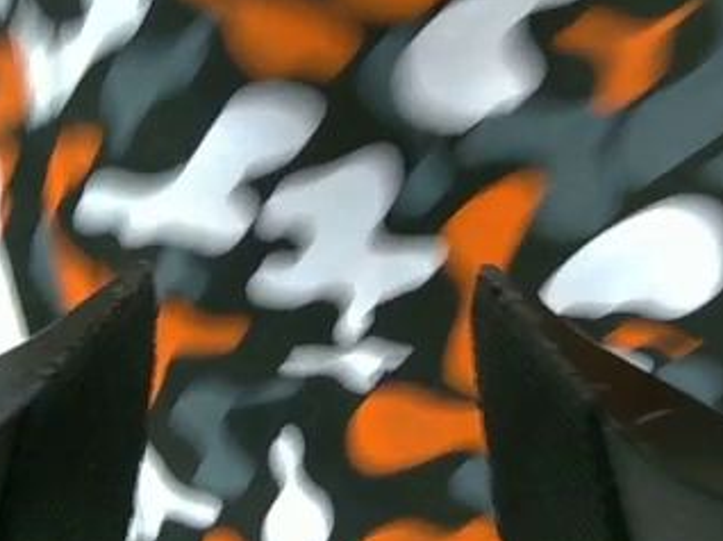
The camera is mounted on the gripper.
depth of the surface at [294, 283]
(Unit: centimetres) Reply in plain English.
I'd estimate 22.6 centimeters.
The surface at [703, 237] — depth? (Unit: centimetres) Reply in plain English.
Roughly 22.8 centimeters.
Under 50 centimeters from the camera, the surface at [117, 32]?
yes
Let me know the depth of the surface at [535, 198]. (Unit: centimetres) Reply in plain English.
Roughly 22.4 centimeters from the viewpoint.
